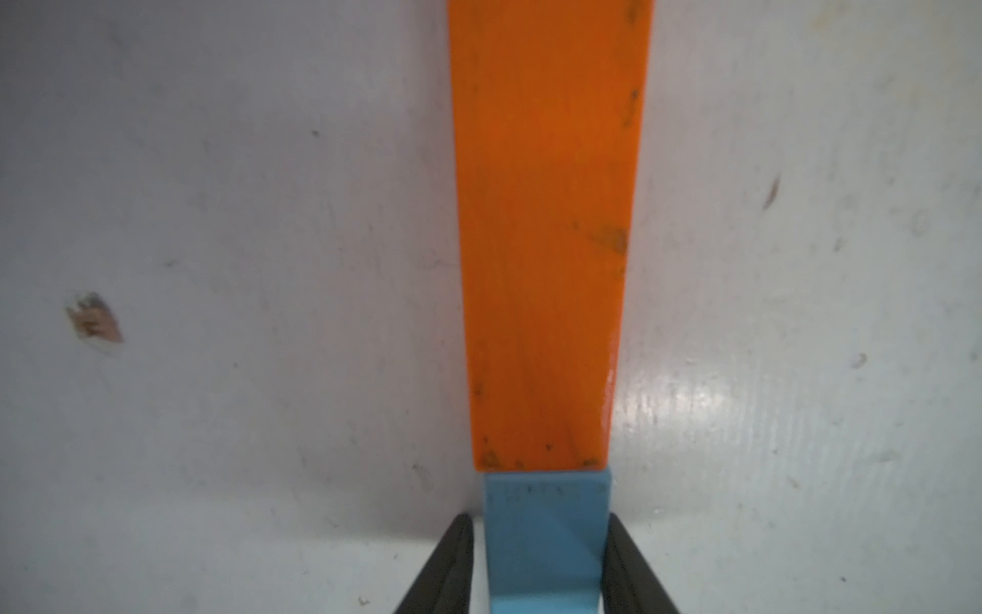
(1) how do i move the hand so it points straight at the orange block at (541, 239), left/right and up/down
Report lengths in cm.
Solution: right 0.4 cm, up 7.3 cm
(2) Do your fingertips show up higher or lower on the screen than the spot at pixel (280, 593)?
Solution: higher
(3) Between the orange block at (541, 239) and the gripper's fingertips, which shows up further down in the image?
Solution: the gripper's fingertips
